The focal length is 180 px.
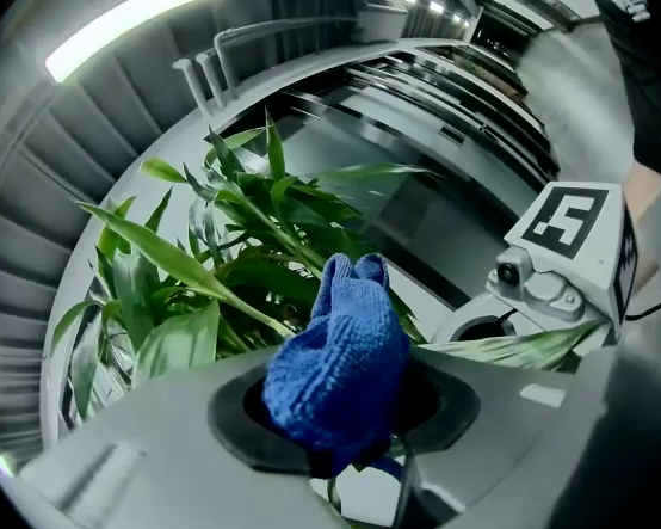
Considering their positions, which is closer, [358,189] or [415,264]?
[415,264]

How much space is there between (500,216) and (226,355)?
1417mm

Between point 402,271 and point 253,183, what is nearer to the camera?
point 253,183

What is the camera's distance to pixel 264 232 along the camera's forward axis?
245 mm

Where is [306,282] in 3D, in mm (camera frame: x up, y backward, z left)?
(-24, -240, 33)

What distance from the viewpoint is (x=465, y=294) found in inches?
27.64

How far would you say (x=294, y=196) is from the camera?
10.56 inches

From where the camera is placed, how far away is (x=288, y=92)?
100.1cm

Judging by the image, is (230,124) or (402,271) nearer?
(402,271)

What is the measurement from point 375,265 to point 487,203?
3.993ft

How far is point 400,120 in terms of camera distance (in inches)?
42.40

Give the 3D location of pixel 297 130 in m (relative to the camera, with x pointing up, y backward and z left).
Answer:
(0.899, -1.025, 0.231)

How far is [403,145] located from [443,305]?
3.020 ft

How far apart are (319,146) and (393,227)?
684 millimetres

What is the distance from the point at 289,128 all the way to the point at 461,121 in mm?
1440

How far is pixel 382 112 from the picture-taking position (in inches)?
43.10

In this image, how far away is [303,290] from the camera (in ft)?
0.79

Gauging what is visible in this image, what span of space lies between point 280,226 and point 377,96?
1760 millimetres

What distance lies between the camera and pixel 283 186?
0.23 metres

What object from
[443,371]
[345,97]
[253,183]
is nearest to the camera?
[443,371]

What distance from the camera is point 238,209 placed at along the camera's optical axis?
244mm

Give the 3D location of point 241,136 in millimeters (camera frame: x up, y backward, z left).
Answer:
(250, -289, 180)

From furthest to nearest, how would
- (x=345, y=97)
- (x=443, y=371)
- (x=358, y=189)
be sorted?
(x=345, y=97)
(x=358, y=189)
(x=443, y=371)
